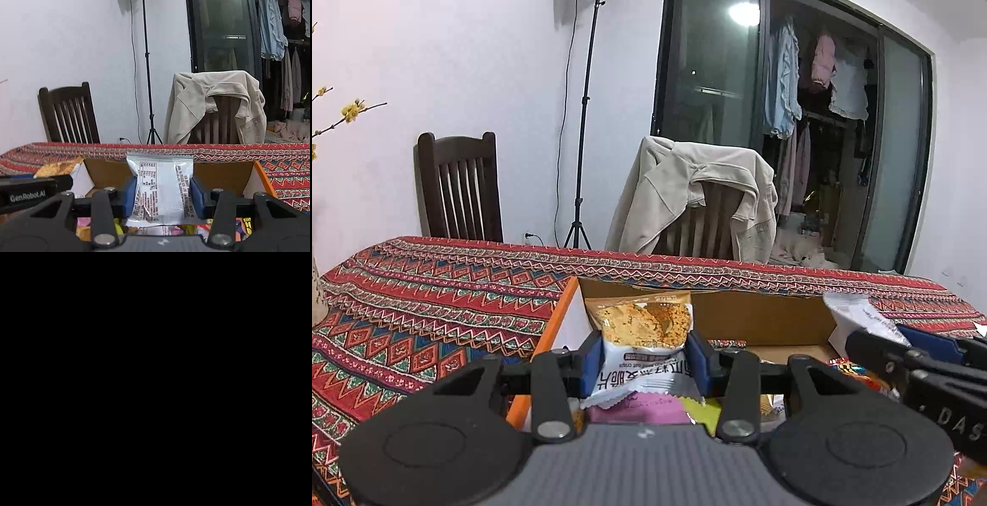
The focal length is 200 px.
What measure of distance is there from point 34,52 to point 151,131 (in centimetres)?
129.8

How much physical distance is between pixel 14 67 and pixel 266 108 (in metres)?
3.34

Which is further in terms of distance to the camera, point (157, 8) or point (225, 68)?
point (225, 68)

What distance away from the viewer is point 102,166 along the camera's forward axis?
1.212 ft

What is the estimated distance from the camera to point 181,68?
1.79 m

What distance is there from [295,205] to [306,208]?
0.02m

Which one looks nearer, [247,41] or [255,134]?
[255,134]

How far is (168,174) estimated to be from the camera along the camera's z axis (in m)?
0.14

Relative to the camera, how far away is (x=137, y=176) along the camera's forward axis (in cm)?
14.4

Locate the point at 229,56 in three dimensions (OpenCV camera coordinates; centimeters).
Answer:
(73.8, -70.7, 181.9)

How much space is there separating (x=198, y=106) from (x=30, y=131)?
2.847 ft

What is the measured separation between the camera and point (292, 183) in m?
0.32

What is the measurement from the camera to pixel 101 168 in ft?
1.22

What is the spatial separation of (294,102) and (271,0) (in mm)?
1671

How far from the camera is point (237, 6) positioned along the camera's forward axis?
1.62 metres

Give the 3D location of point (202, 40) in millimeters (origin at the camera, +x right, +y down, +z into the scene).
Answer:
(462, -844, 1799)

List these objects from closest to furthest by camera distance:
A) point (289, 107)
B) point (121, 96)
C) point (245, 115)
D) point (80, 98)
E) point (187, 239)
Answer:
point (187, 239)
point (245, 115)
point (80, 98)
point (121, 96)
point (289, 107)

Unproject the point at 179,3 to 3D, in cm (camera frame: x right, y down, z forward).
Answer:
(22.2, -118.9, 164.9)

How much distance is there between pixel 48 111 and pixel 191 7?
1.62m

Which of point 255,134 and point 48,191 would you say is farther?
point 255,134

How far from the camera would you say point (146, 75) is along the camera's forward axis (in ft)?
5.82

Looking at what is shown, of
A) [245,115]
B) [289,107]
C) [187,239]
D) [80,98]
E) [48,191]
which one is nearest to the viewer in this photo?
[187,239]

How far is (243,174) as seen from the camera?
302mm
